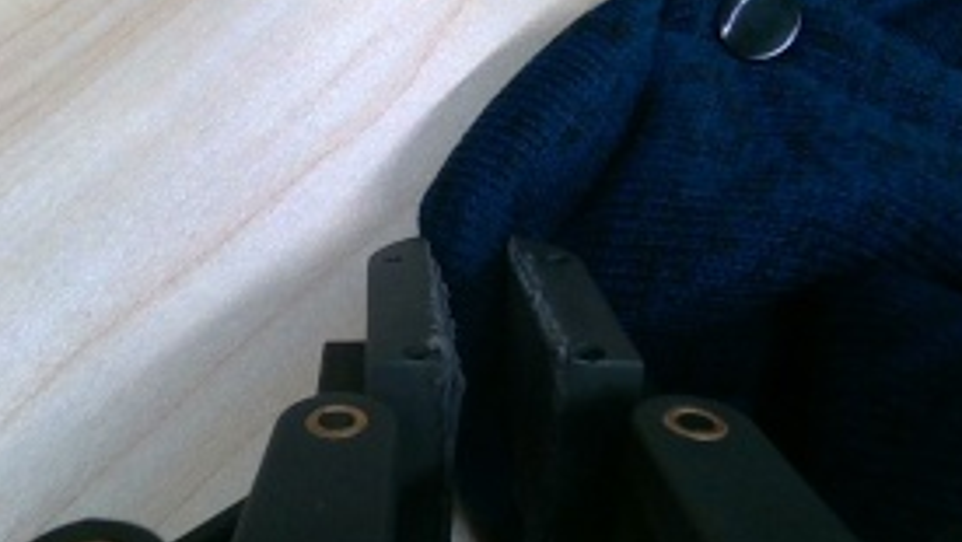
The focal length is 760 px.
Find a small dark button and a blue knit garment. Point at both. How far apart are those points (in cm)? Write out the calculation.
Small dark button: at (760, 19), depth ≈ 11.0 cm
Blue knit garment: at (848, 211), depth ≈ 9.6 cm
Difference across the image ≈ 2.9 cm
Depth difference = 11.0 - 9.6 = 1.4 cm
Straight-line distance = sqrt(difference across the image^2 + depth difference^2) = sqrt(2.9^2 + 1.4^2) = 3.2 cm
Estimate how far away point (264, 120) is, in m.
0.122
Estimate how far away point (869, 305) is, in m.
0.092
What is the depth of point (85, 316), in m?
0.111
